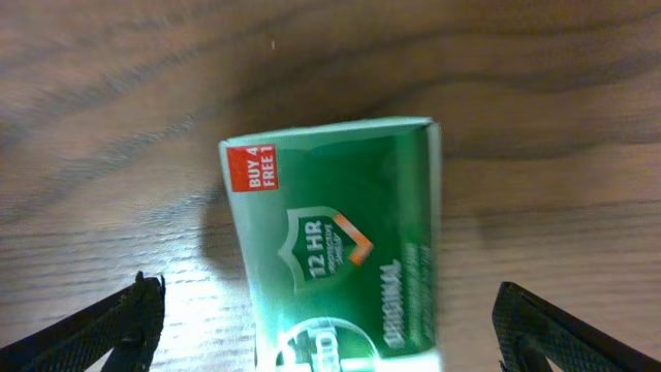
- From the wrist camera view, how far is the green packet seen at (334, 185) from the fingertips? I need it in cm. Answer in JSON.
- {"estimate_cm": 3.8}
